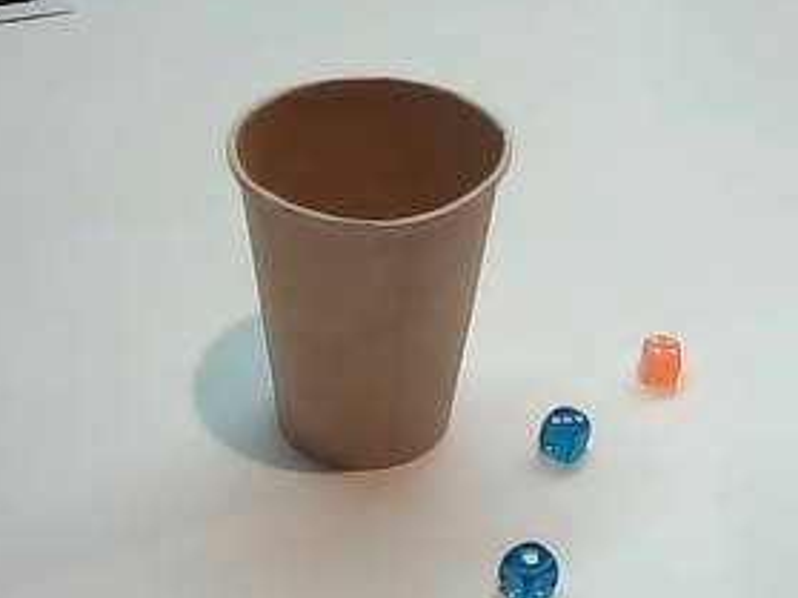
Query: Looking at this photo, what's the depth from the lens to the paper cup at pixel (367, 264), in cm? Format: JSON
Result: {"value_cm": 31.6}
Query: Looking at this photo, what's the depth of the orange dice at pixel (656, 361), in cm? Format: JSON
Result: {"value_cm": 41.0}
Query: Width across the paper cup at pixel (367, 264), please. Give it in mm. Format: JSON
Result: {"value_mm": 60}
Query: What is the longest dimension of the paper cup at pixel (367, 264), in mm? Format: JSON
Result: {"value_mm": 109}
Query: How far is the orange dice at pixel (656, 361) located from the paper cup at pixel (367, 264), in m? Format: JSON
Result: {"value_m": 0.129}
